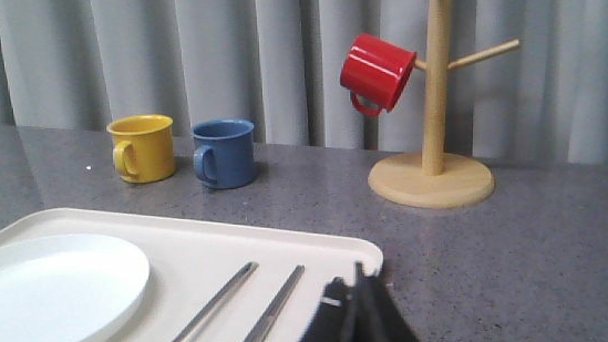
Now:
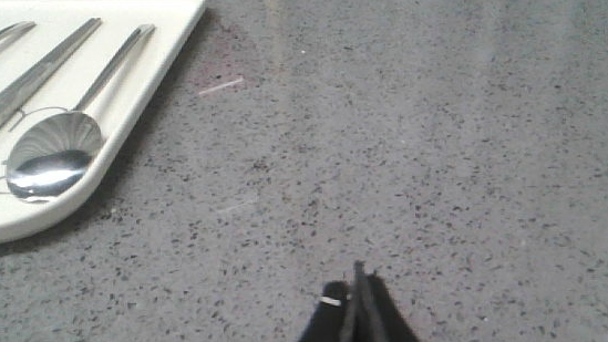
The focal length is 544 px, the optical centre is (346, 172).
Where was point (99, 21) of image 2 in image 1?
[303, 268]
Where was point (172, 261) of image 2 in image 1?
out of view
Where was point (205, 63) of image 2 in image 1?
hidden
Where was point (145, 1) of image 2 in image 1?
[336, 248]
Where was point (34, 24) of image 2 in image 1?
[257, 266]
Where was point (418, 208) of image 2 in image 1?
out of view
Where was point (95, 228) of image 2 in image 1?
out of view
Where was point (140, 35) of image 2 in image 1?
hidden
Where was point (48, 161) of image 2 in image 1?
out of view
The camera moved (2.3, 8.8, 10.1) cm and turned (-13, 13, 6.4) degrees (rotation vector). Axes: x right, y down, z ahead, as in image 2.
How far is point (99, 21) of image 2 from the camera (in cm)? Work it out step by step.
Same point in image 1: (303, 268)
Lens distortion: small
With the camera's turn undone = (303, 268) rotated by (13, -13, -6.4) degrees = (180, 156)
Disparity in y = 156 - 21 = 135 px
Pixels from centre = 156 - 172 = -16 px
Depth = (focal length * move down - pixels from centre * move ahead) / disparity = (544 * 8.8 - (-16) * 10.1) / 135 = (4787.2 - (-161.6)) / 135 = 4948.8 / 135 = 36.7 cm
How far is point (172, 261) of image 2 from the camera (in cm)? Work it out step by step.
Same point in image 1: out of view, so can't triangulate
Depth by eye: about 19.2 cm
